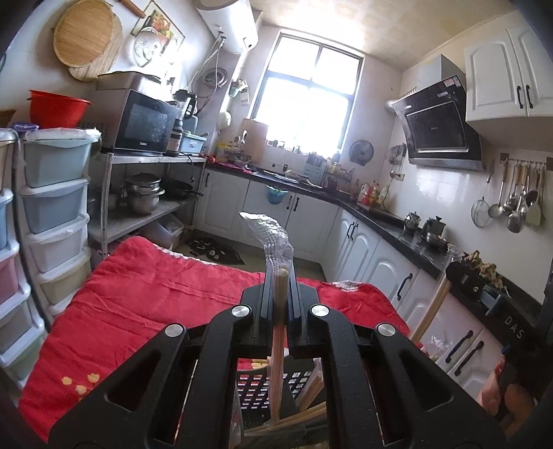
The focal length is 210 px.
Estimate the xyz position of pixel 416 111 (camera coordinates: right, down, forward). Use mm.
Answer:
(1076, -836, 1211)

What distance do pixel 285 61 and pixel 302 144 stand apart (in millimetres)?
1127

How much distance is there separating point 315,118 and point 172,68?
1.643m

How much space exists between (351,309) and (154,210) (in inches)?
45.39

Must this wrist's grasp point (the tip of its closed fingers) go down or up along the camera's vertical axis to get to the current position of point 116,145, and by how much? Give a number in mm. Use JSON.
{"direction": "up", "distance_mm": 337}

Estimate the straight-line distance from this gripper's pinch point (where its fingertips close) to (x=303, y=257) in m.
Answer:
1.906

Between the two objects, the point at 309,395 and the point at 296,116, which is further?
the point at 296,116

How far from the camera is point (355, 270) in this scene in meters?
1.228

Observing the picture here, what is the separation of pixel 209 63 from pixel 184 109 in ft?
2.926

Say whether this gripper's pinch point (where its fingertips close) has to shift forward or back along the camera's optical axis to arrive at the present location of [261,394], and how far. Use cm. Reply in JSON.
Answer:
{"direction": "forward", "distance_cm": 6.0}

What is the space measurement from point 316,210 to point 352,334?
1.821 metres

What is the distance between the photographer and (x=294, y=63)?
2104 mm

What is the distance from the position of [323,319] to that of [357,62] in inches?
120.80

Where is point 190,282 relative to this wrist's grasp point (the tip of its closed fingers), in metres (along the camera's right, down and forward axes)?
(-0.196, 0.109, 0.319)

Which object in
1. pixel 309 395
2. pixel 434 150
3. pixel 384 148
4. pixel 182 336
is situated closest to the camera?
pixel 182 336

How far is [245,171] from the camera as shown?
1.814 metres

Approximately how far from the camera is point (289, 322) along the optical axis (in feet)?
0.242

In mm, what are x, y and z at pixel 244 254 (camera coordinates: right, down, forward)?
(-292, 314, 1950)

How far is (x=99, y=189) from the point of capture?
0.877m

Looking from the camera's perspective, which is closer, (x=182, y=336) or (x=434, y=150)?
(x=182, y=336)

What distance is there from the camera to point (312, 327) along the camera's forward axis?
0.237 feet

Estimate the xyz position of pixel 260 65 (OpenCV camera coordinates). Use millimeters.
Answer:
(-180, -1826, 2023)

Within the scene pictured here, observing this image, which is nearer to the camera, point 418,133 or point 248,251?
point 418,133

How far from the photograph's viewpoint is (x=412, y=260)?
72.2 centimetres

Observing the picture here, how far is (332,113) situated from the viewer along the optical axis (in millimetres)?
2229

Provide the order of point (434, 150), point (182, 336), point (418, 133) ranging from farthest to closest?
point (418, 133), point (434, 150), point (182, 336)

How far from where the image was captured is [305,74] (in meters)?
2.130
